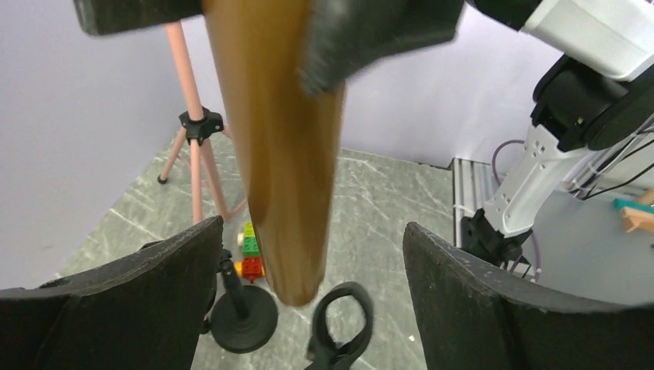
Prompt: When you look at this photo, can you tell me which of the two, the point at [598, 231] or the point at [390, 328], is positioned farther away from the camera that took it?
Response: the point at [598, 231]

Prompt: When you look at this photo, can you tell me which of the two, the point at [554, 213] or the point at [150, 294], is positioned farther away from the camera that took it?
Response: the point at [554, 213]

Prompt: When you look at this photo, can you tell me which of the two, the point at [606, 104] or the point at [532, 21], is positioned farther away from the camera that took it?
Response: the point at [606, 104]

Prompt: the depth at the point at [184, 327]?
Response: approx. 0.110 metres

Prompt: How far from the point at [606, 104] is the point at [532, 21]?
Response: approx. 0.163 metres

